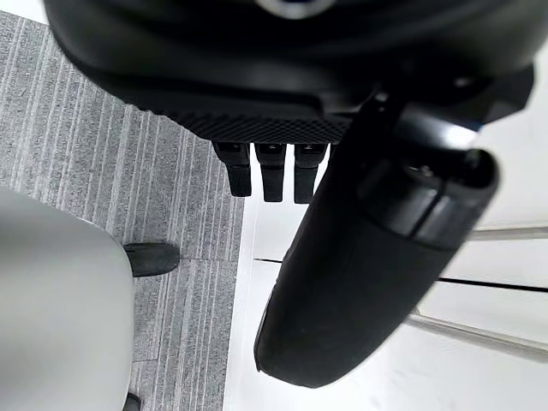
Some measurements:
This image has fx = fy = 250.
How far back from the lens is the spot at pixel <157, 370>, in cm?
53.0 cm

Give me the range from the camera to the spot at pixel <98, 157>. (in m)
0.510 m

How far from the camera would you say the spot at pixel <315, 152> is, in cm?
11.4 cm

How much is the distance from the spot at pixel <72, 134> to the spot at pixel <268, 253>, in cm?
44.8 cm

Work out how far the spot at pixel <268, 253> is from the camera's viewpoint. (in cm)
47.9 cm

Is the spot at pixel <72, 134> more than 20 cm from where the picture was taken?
yes

